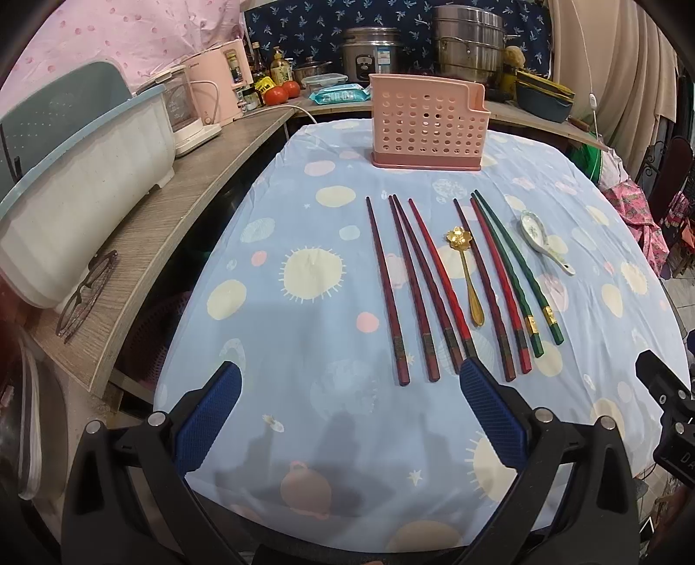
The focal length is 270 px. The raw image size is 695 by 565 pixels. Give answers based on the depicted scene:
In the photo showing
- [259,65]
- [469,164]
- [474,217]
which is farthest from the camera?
[259,65]

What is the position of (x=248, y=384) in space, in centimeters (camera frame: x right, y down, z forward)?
(-7.9, 8.2, 19.0)

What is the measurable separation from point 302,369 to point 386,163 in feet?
1.06

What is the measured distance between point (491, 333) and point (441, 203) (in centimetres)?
18.3

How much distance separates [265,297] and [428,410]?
0.17m

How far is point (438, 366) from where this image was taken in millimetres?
190

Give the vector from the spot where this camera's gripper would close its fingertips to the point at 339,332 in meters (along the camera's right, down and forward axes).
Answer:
(-0.007, 0.007, 0.086)

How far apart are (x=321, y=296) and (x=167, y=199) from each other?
30.0cm

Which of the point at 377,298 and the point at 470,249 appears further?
the point at 470,249

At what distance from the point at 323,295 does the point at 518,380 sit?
18.6cm

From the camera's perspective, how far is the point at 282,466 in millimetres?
148

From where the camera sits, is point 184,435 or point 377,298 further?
point 377,298

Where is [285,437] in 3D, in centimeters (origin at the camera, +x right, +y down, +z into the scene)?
(-4.5, 11.0, 16.3)

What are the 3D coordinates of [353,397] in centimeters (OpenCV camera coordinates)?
(0.4, 8.4, 18.1)

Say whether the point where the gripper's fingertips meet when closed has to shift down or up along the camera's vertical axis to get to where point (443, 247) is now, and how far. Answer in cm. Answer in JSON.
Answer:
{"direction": "up", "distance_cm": 7.1}

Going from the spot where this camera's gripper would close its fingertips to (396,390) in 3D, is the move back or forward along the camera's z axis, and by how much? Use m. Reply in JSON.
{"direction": "forward", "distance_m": 0.051}

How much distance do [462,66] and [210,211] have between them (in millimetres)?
900

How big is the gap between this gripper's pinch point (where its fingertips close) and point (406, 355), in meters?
0.09

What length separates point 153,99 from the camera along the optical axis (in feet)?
0.84

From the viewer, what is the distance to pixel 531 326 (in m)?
0.19

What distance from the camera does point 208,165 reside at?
0.39 meters

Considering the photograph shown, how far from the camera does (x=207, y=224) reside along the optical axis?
1.153 feet

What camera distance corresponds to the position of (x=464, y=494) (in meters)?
0.12

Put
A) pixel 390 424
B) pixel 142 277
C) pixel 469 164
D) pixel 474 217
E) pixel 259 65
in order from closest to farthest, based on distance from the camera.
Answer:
1. pixel 390 424
2. pixel 142 277
3. pixel 474 217
4. pixel 469 164
5. pixel 259 65

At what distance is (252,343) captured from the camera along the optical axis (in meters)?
0.21

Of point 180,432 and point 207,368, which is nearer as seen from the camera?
point 180,432

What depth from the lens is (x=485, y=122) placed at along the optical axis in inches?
12.42
